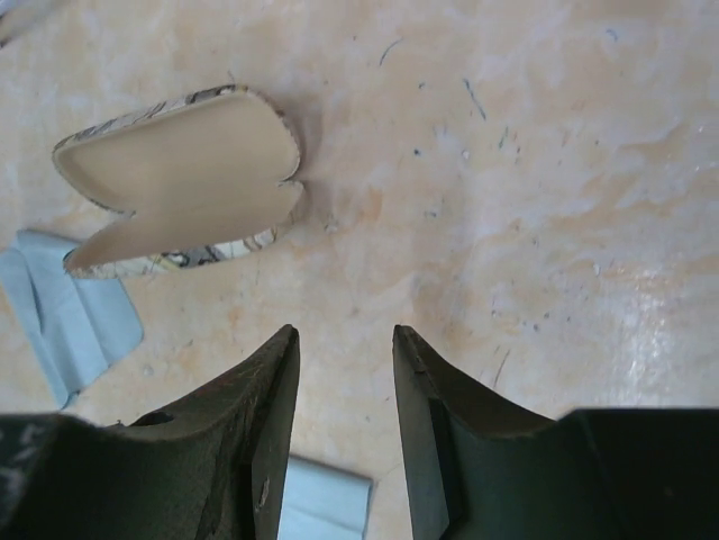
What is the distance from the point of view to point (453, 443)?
0.212 ft

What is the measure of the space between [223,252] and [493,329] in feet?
0.466

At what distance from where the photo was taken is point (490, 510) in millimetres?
57

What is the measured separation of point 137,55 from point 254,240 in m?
0.191

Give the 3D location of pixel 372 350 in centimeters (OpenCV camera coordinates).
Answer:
(0.7, 4.3, 24.8)

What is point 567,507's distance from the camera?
0.127ft

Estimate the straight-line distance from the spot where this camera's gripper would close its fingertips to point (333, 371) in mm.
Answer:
115

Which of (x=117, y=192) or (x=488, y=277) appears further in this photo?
(x=117, y=192)

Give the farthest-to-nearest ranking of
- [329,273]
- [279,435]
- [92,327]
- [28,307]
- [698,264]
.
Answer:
[28,307], [92,327], [329,273], [698,264], [279,435]

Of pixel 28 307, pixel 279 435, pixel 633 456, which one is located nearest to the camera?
pixel 633 456

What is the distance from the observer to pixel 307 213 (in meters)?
0.259

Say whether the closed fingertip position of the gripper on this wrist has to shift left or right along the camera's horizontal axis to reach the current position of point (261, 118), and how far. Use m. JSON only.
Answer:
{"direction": "left", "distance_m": 0.047}

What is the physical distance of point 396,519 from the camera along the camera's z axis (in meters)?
0.246

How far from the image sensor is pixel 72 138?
9.97 inches

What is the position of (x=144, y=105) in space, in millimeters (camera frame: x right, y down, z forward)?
(-148, -116, 300)

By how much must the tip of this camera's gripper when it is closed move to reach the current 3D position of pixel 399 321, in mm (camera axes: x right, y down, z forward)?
(26, 6, 93)

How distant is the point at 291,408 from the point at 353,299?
129 mm

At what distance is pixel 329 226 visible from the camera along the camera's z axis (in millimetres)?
254

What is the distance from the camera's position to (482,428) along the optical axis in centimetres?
6.5

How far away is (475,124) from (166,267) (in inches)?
7.01

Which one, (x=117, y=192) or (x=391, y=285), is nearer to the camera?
(x=391, y=285)

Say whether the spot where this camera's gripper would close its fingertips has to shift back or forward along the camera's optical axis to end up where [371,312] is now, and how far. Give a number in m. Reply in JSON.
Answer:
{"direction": "forward", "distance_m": 0.098}

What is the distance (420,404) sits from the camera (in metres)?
0.091

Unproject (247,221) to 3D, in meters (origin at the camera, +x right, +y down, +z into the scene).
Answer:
(-0.062, -0.029, 0.243)

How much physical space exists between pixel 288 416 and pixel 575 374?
0.512 feet

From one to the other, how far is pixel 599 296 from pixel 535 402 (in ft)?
0.198

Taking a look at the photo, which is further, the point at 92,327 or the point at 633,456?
the point at 92,327
